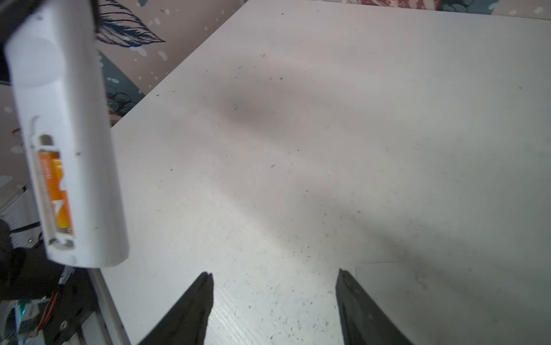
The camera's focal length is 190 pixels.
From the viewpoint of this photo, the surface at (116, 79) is 0.511 m away.
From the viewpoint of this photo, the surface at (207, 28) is 0.622 m away.
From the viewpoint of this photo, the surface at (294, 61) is 0.412 m away.
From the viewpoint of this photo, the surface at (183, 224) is 0.303 m away.
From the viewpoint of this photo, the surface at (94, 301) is 0.280 m away.
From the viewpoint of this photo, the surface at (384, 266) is 0.211 m away.
